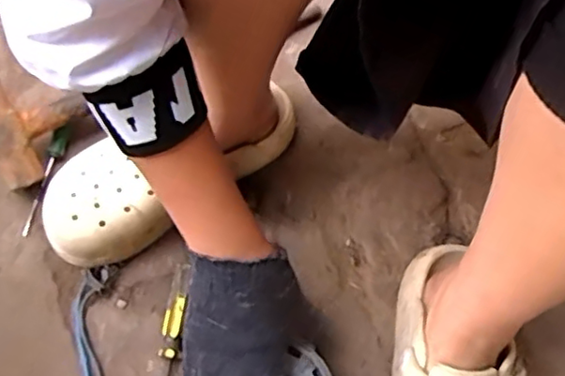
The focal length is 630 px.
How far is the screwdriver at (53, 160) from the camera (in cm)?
60.2
